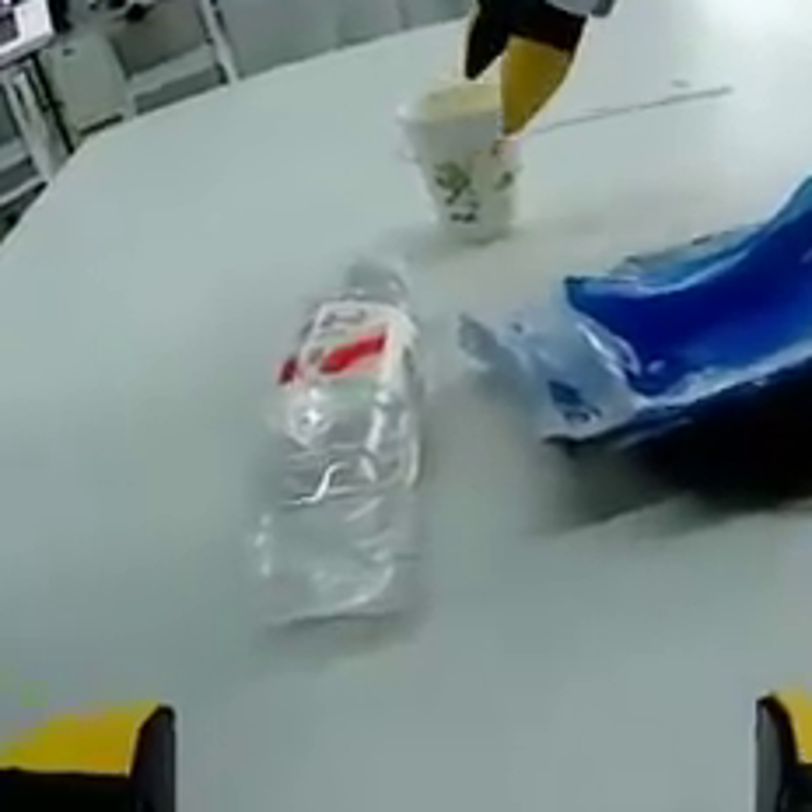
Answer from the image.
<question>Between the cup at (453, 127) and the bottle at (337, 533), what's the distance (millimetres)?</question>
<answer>239 mm.</answer>
